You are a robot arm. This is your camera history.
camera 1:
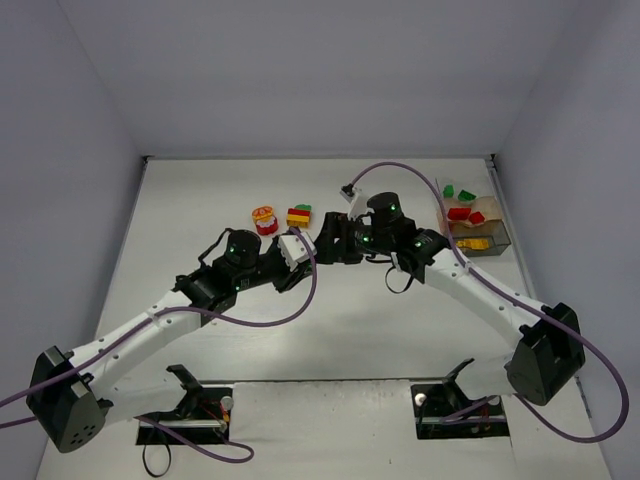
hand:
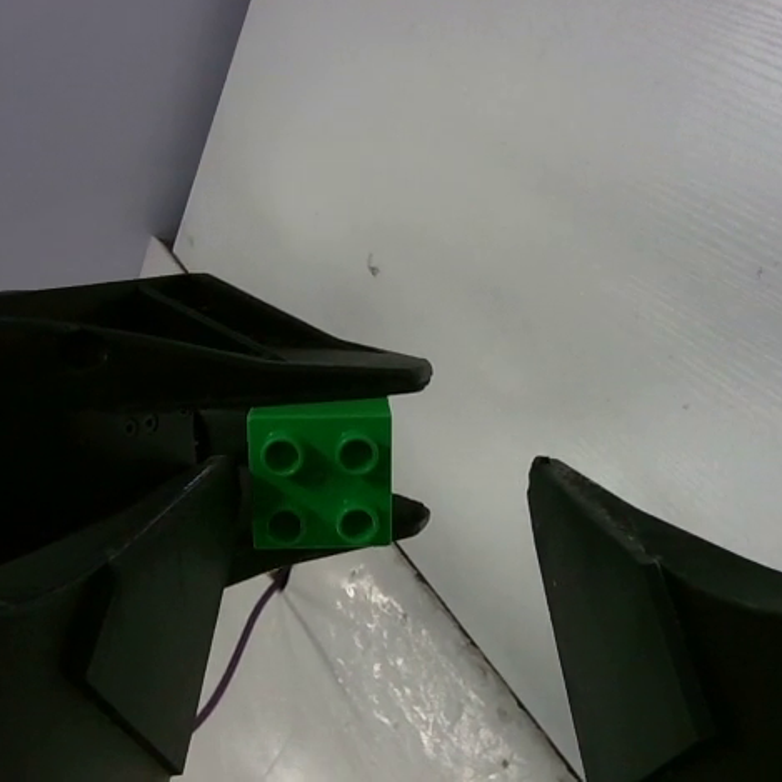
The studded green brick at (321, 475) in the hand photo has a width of 3.1 centimeters.
